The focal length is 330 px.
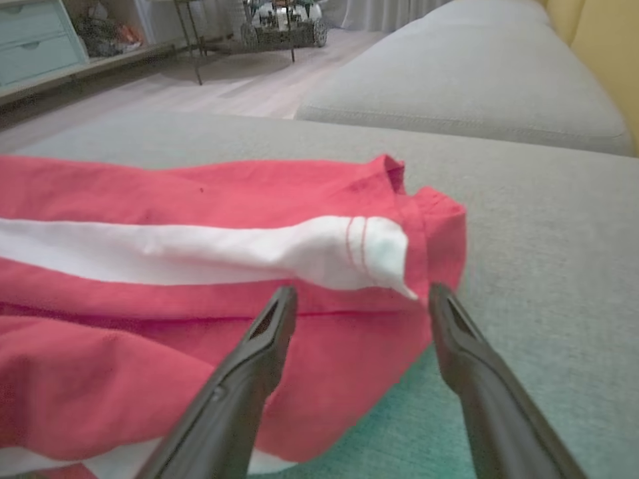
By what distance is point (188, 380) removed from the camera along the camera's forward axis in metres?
0.108

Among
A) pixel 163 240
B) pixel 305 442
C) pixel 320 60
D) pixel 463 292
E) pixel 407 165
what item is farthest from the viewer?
pixel 320 60

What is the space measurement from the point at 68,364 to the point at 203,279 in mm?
50

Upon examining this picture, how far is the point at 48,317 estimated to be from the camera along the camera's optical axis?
14.3 cm

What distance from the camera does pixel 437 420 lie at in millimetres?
122

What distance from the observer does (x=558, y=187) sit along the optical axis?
0.778 feet

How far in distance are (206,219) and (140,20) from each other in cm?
274.2

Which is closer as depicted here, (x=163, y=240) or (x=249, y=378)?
(x=249, y=378)

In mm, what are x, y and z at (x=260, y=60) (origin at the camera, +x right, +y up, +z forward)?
(-420, 1297, 2551)

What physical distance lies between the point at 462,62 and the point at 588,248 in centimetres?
57.2

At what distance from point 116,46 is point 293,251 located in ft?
9.015

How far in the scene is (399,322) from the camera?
12.9 centimetres

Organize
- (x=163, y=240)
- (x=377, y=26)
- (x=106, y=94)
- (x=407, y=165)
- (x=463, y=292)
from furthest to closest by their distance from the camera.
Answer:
(x=377, y=26) > (x=106, y=94) > (x=407, y=165) > (x=463, y=292) > (x=163, y=240)

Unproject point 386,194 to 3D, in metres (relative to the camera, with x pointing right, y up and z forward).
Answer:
(0.031, 0.020, 0.151)

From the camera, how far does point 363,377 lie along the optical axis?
0.392ft

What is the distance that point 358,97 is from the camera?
57.3 cm

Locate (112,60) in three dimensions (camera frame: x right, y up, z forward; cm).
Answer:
(-125.1, 108.9, 219.1)

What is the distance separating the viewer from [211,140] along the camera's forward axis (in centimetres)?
36.9

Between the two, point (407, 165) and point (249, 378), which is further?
point (407, 165)

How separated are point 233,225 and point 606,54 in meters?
0.997

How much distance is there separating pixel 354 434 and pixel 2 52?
2.379 meters

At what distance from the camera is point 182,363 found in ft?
0.370

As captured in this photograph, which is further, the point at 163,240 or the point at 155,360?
the point at 163,240
